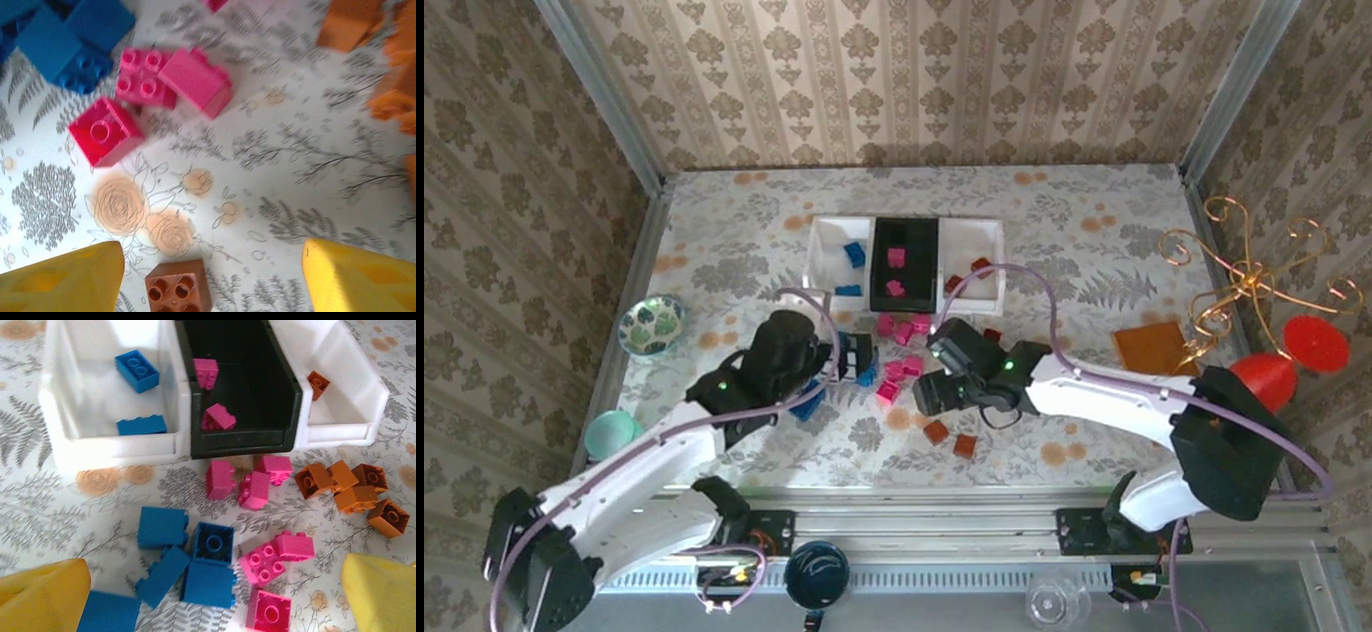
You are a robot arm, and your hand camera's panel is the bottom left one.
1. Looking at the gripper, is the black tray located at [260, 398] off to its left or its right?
Right.
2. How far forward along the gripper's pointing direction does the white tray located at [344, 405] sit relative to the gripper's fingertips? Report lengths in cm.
28.9 centimeters.
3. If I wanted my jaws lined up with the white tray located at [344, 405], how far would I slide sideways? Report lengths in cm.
18.5 centimeters right.
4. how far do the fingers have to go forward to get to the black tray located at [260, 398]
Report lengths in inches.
10.7 inches.
